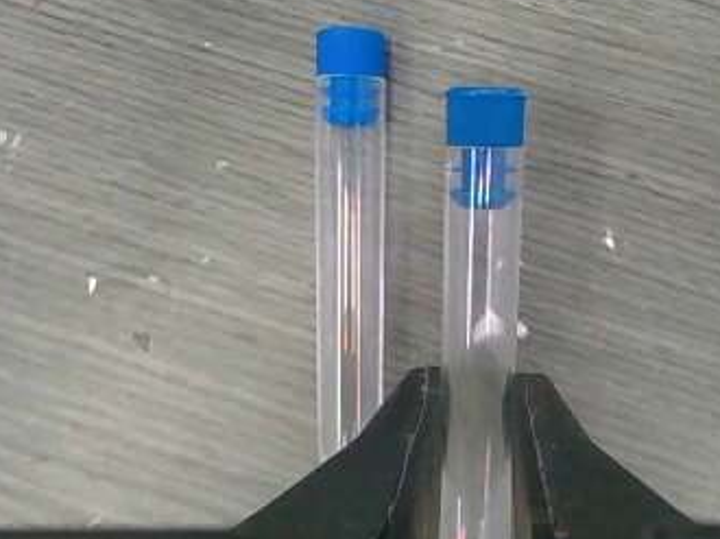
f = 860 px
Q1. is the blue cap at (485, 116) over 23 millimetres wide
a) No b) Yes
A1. a

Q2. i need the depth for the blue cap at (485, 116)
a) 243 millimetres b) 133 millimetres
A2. b

